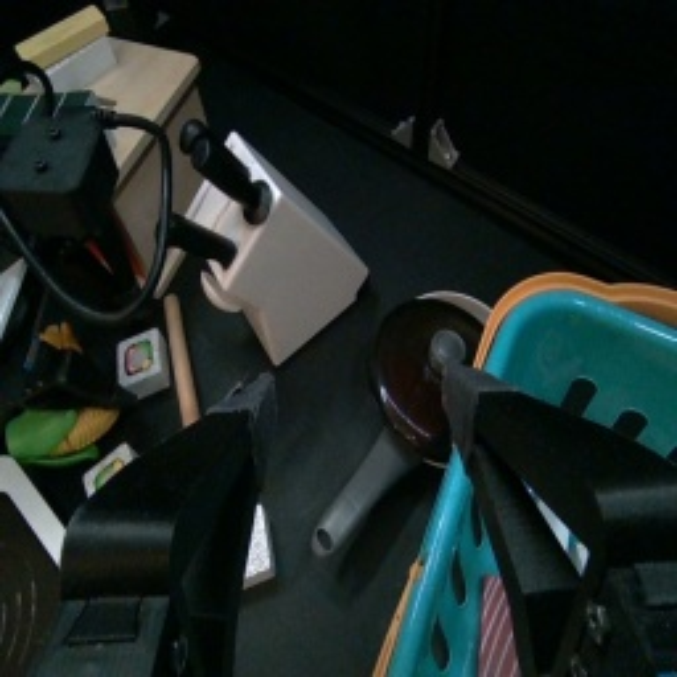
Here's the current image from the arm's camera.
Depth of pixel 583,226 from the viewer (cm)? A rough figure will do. 40 cm.
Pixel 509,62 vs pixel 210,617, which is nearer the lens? Pixel 210,617.
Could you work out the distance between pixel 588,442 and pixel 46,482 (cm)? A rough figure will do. 46 cm.
